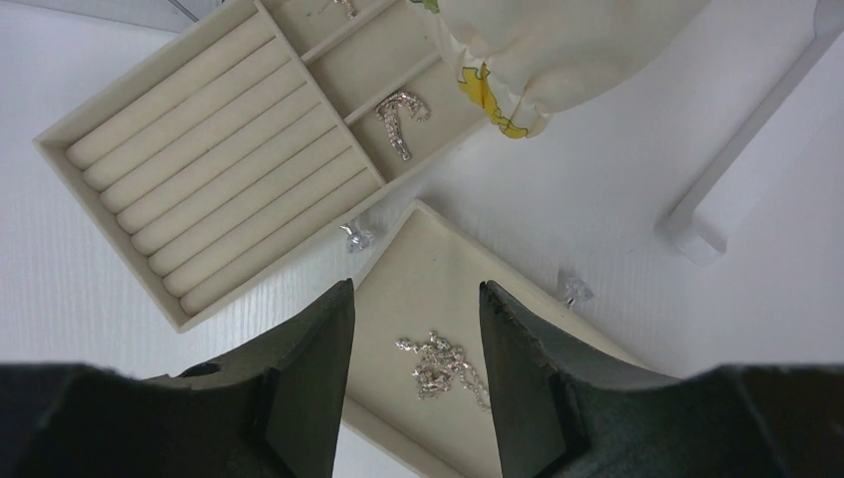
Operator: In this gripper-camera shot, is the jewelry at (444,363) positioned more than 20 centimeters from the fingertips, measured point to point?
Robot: no
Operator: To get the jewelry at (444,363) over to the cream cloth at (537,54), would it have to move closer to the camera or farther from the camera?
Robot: closer
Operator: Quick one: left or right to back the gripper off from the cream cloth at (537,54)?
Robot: left
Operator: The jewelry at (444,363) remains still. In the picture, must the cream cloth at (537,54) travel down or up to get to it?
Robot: down
